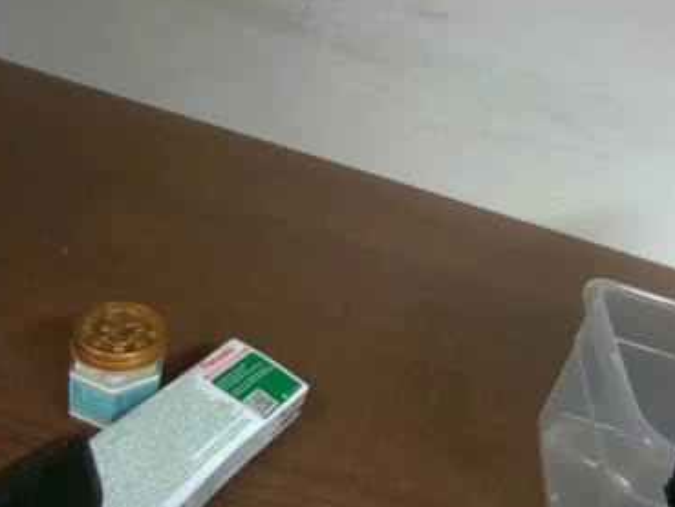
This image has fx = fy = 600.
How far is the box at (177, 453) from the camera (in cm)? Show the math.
True span ≈ 5.0 cm
Edges: (135, 410), (214, 491)
Apparent span = √((214 - 135)² + (491 - 410)²) = 113 px
Distance from the camera = focal length · true span / apparent span = 600 · 5.0 / 113 = 26.5 cm
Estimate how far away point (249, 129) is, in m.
0.633
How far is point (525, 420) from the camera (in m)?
0.373
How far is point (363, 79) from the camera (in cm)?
59.7
